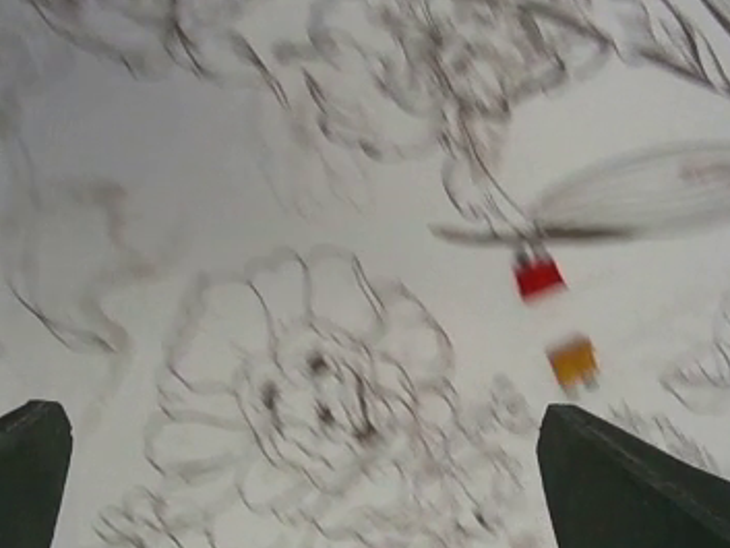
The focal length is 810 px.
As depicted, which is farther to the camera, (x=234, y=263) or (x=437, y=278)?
(x=437, y=278)

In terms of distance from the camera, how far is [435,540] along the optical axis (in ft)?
0.914

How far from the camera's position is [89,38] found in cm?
25.0

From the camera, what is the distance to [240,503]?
0.822 ft

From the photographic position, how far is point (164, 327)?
24.8 centimetres

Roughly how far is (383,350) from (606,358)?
98 mm

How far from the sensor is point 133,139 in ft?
0.827

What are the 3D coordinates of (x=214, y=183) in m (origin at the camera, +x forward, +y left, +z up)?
(0.262, 0.049, 0.029)

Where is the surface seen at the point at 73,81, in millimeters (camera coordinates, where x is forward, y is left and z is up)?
(246, 90, 59)

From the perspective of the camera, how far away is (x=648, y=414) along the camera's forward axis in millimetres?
328

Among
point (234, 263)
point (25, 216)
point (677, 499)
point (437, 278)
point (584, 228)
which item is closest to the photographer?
point (677, 499)

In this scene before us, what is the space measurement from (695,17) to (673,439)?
0.183 m

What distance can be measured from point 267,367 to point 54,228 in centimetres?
7.9

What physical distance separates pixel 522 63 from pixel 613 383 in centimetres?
13.0

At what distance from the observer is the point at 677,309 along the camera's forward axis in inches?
13.44

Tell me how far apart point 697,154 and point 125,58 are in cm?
24.1

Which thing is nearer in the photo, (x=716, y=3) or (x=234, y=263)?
(x=234, y=263)

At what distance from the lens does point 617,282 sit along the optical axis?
1.081ft

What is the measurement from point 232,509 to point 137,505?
30 millimetres

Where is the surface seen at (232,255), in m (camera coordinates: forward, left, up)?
(0.261, 0.043, 0.006)

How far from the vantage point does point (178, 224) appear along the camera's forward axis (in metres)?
0.254

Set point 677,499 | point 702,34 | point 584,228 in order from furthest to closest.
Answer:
point 702,34 > point 584,228 > point 677,499

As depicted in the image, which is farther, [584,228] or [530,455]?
[584,228]
